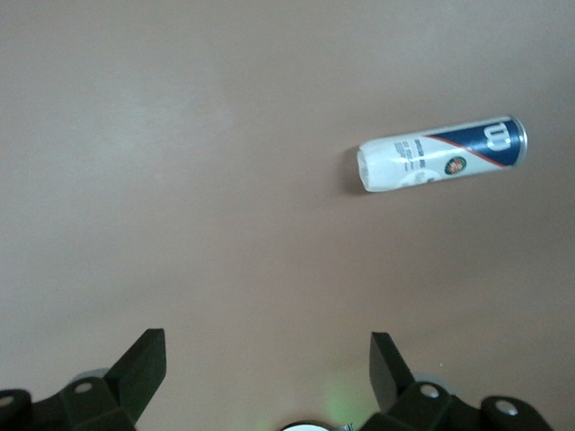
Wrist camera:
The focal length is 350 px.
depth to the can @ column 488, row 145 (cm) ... 46.3
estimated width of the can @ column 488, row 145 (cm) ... 7.1
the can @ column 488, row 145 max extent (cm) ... 22.3
